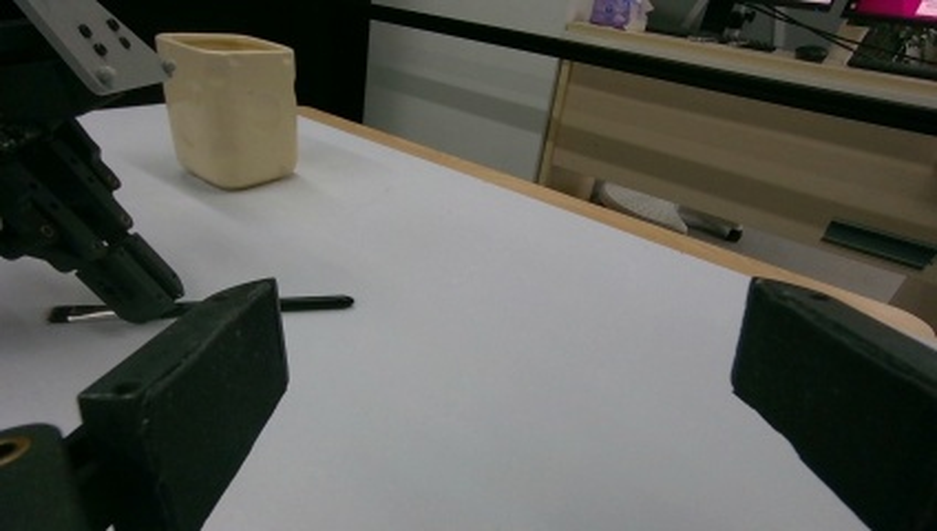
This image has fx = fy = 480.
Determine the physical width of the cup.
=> approximately 0.098 metres
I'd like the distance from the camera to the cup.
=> approximately 0.360 metres
